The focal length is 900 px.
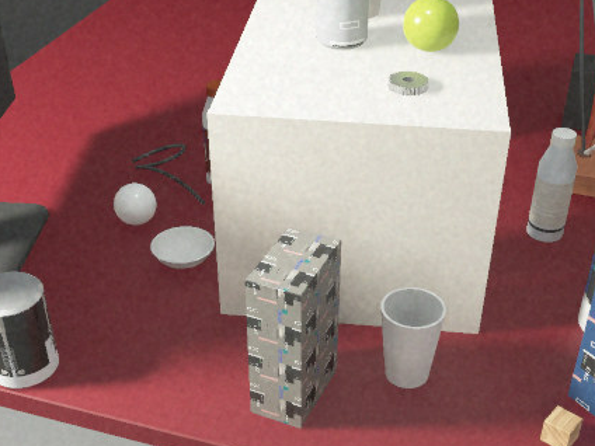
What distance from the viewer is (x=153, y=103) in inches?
60.85

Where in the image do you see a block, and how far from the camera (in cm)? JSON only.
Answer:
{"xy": [562, 429], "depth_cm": 88.6}

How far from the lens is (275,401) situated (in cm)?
91.9

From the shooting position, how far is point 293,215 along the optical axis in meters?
0.989

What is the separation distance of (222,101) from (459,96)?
25.3 cm

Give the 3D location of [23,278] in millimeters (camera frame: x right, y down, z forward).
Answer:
(-291, 59, 960)

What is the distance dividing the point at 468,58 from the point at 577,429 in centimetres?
43.7

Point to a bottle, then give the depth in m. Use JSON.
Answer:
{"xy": [553, 187], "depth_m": 1.160}

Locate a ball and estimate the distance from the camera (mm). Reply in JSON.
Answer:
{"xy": [135, 204], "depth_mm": 1203}

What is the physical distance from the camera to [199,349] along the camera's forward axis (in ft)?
3.373

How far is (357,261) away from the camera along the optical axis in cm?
101.3

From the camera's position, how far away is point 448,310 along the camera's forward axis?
1036 millimetres

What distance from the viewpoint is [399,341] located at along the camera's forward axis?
932 millimetres

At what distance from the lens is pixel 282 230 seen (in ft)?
3.288

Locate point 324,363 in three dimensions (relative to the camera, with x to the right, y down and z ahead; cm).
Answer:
(2.9, 15.0, 95.1)
